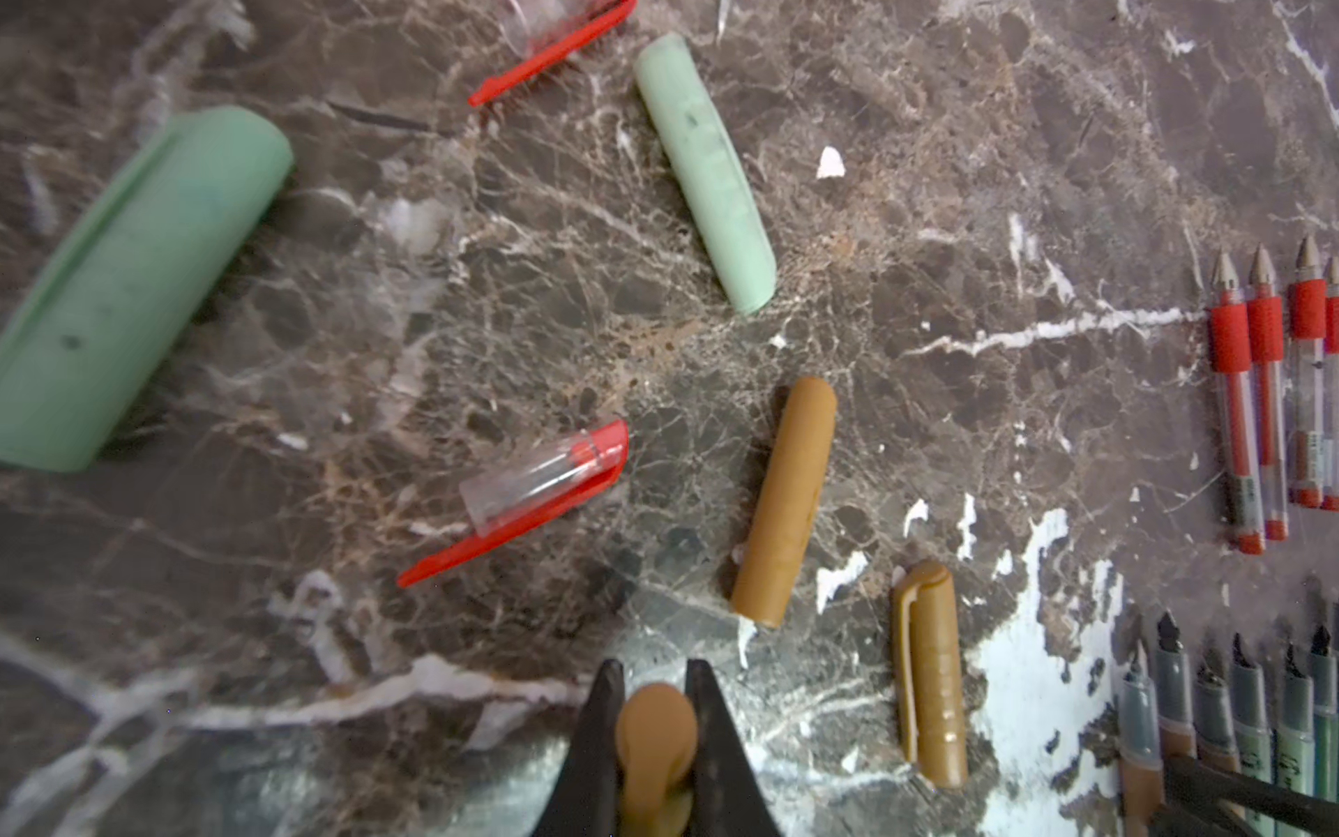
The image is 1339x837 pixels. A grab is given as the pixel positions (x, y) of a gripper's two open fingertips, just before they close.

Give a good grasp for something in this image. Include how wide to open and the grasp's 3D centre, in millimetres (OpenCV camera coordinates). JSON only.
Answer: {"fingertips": [[720, 472], [830, 515]], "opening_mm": 37, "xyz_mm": [32, 19, 123]}

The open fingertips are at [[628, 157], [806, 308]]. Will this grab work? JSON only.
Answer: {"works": false, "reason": "slips"}

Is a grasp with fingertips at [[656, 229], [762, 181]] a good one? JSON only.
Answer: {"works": true}

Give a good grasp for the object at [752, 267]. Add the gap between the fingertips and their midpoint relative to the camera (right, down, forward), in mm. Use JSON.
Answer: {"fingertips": [[642, 220], [764, 165]], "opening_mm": 39, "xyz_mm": [13, -52, 115]}

